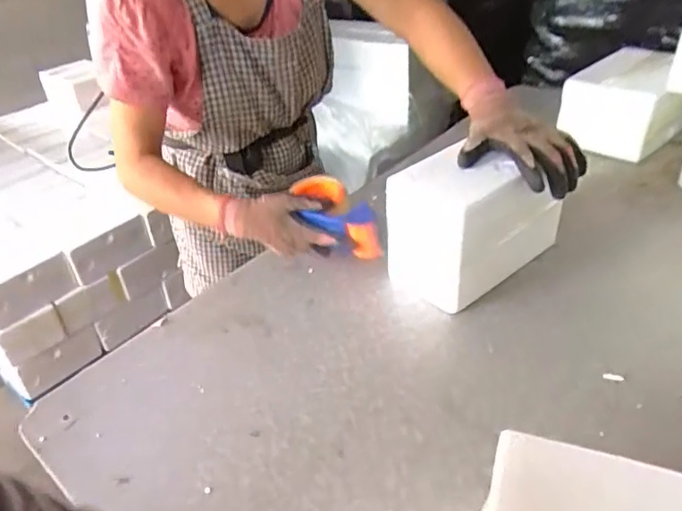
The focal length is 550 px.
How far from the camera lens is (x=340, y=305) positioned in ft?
2.382

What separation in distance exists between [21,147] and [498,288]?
5.509 ft

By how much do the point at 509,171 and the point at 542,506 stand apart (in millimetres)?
410

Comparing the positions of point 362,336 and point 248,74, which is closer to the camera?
point 362,336

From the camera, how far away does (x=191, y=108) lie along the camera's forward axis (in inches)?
31.41

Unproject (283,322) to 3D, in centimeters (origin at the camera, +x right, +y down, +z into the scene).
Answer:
(-7.4, 8.7, 70.1)

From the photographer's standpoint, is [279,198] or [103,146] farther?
[103,146]

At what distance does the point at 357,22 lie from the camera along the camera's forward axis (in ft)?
7.484

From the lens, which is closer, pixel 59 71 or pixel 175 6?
pixel 175 6

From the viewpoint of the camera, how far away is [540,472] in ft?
1.262

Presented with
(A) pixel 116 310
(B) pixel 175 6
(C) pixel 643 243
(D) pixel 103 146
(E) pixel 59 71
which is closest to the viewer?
(B) pixel 175 6

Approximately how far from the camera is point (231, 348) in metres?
0.660

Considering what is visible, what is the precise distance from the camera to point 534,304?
689mm

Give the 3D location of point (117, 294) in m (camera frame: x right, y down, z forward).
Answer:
(-0.637, 0.111, 1.519)

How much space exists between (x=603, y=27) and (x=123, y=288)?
1.728 metres

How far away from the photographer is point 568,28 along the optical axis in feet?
6.015

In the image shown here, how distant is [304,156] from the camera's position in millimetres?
1016

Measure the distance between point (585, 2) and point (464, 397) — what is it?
1634mm

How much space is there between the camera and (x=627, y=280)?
2.320 feet

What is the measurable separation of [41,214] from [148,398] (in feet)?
3.662

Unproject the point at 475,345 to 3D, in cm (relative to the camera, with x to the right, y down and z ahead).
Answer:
(15.5, 10.4, 64.6)

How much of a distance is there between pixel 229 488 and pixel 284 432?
0.076m

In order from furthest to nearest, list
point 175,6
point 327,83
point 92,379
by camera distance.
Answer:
point 327,83 → point 175,6 → point 92,379
